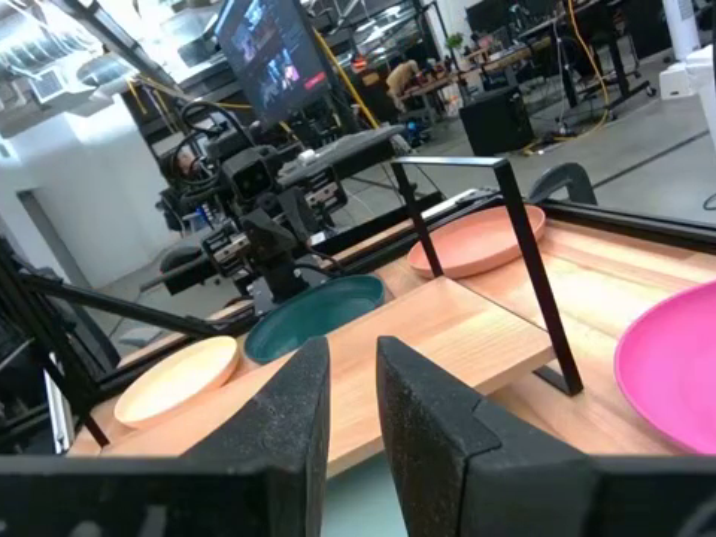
(1) How far away does the point at <554, 120> sit from the point where this was shot?
(A) 1.6 metres
(B) 4.4 metres
(C) 1.0 metres
(D) 2.7 metres
Solution: B
(2) Is the point at <578, 132> more remote from the camera than the point at <425, 458>?
(A) No
(B) Yes
Solution: B
(3) the depth at the point at <49, 181>?
(A) 12.5 metres
(B) 4.3 metres
(C) 8.8 metres
(D) 6.2 metres
Solution: B
(4) From the camera's point of view, which is nearer: the point at <570, 403> or the point at <51, 251>?
(A) the point at <570, 403>
(B) the point at <51, 251>
Solution: A
(5) how far is the point at <570, 403> from the point at <425, 458> in real life
(A) 0.5 metres
(B) 0.3 metres
Solution: B
